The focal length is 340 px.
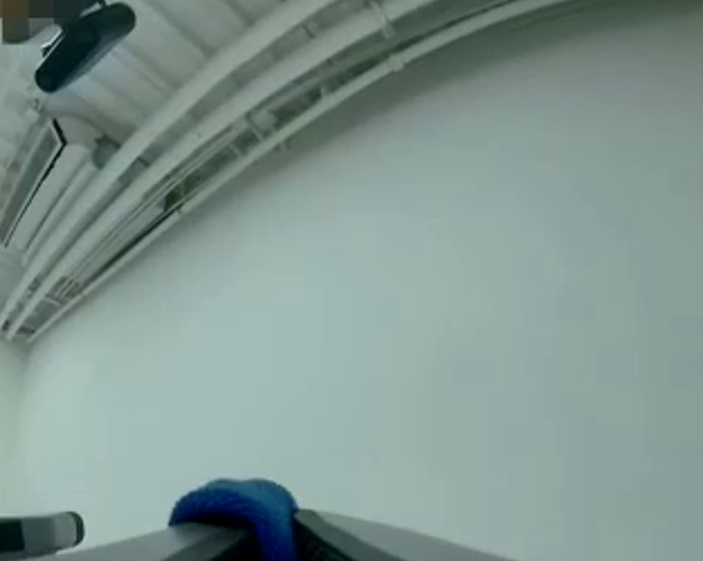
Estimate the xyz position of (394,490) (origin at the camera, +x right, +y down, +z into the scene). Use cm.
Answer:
(11.6, 47.8, 70.1)

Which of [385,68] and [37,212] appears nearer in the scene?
[385,68]

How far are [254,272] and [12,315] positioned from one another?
3116 millimetres

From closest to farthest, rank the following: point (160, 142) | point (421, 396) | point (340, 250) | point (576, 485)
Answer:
point (576, 485) → point (421, 396) → point (340, 250) → point (160, 142)

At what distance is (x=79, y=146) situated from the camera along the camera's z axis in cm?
132.3

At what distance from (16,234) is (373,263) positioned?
2.340 meters

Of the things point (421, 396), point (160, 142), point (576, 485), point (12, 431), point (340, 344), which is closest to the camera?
point (576, 485)

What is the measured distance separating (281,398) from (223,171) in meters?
1.056

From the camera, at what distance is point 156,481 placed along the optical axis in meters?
1.039

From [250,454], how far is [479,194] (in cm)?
101.3

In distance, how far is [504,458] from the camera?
2.093ft

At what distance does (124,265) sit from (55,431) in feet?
4.360

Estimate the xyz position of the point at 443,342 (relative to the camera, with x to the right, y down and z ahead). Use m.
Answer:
(0.225, 0.144, 0.818)

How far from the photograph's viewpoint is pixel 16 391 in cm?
237.2

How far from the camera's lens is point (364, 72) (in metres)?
1.179

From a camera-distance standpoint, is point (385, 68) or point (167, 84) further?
point (167, 84)

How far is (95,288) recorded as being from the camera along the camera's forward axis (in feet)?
6.881

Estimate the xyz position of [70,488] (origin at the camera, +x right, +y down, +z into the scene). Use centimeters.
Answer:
(-162.2, 117.9, 131.3)

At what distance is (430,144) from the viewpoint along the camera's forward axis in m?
1.116

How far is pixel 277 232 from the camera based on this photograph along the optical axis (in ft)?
4.223

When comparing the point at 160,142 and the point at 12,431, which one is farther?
the point at 12,431

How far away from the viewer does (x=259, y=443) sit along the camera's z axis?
3.010 feet

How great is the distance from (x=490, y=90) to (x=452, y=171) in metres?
0.363
